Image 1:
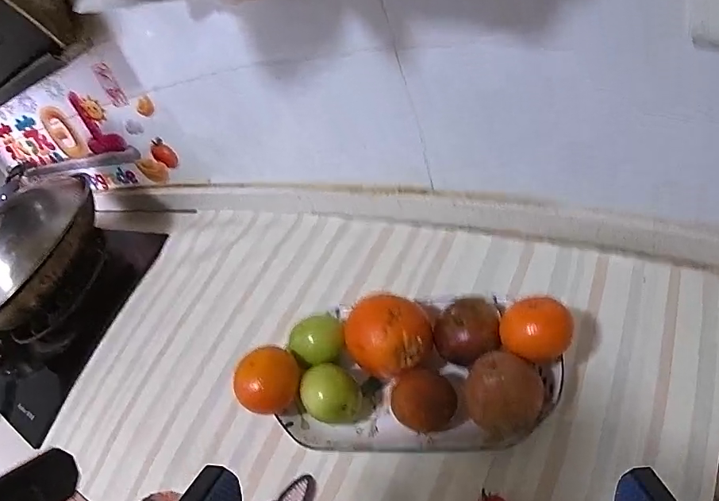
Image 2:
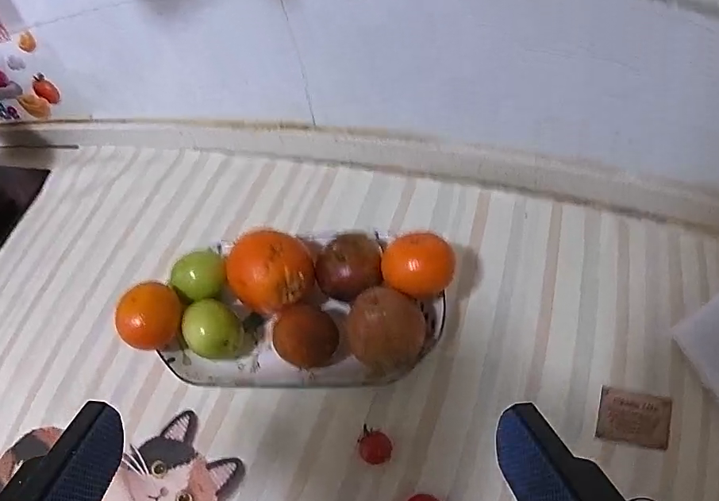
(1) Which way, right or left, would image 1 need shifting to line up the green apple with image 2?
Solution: left
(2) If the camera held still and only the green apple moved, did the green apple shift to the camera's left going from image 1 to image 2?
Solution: yes
